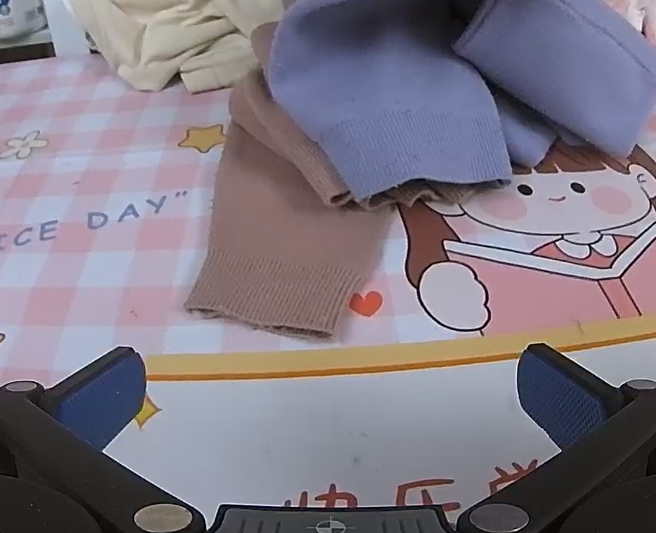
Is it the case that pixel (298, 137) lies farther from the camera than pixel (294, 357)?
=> Yes.
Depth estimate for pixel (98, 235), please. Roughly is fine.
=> 30cm.
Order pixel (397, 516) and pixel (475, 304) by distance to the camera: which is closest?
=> Pixel (397, 516).
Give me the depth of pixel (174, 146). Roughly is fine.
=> 36cm.
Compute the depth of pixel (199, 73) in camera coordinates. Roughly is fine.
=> 41cm.
